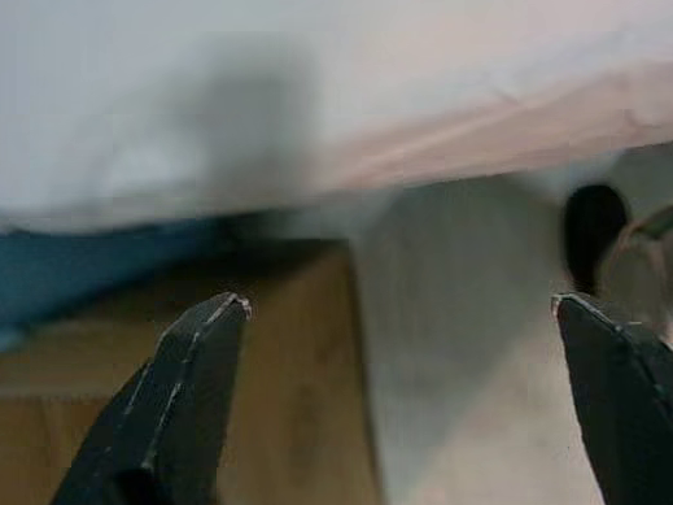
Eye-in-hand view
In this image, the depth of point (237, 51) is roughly 9 in.
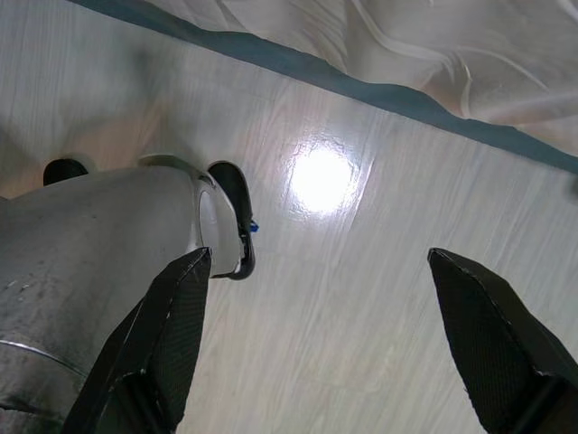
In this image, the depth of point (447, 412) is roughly 27 in.
